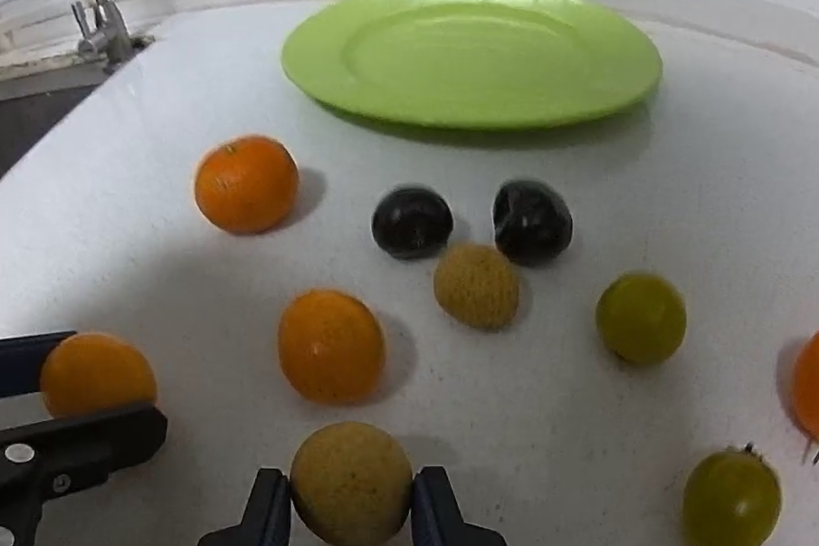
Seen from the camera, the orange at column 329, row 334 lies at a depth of 5.8 in.
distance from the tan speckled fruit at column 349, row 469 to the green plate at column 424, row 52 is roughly 10.7 in
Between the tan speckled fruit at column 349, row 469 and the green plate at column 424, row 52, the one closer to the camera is the tan speckled fruit.
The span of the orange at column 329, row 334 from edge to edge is 1.2 in.
